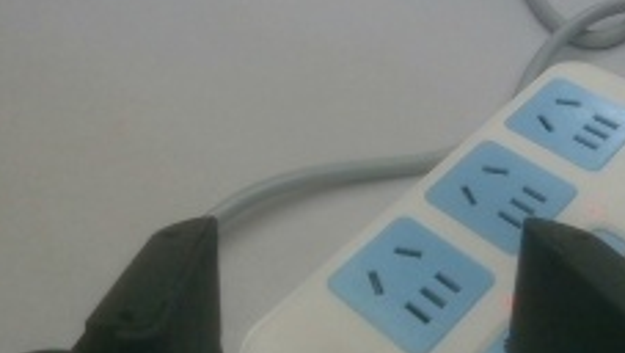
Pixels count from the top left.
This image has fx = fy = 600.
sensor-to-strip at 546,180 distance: 18 centimetres
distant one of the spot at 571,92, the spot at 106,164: The spot at 106,164
